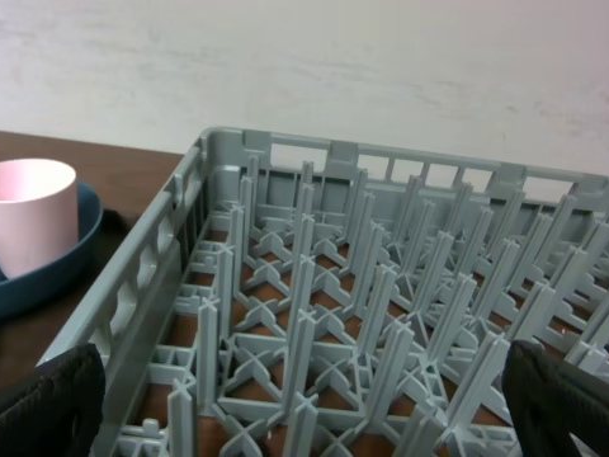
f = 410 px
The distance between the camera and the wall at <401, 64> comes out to fifty-two centimetres.
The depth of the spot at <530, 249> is forty-one centimetres.
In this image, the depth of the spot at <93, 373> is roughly nine centimetres.
